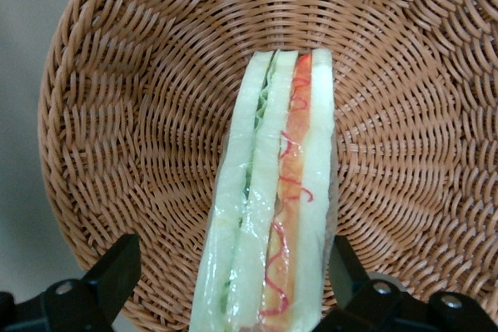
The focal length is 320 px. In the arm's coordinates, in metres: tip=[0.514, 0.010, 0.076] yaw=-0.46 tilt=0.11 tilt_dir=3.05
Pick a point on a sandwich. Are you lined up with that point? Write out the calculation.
Sandwich: at (271, 208)
Where the gripper would land: (237, 239)
Error right in the picture: about 0.019 m
Error up in the picture: about 0.026 m
Picture right, in the arm's axes = (cos(yaw), sin(yaw)) = (cos(-0.46), sin(-0.46)) = (0.896, -0.444)
Picture up, in the arm's axes = (-sin(yaw), cos(yaw)) = (0.444, 0.896)
Move = error right * picture right + error up * picture up = 0.019 * (0.896, -0.444) + 0.026 * (0.444, 0.896) = (0.029, 0.015) m
Target = tip + move = (0.514, 0.010) + (0.029, 0.015) = (0.543, 0.025) m
Length of the move = sqrt(0.029^2 + 0.015^2) = 0.033 m
Lined up (within 0.02 m)? 0.033 >= 0.02, so no
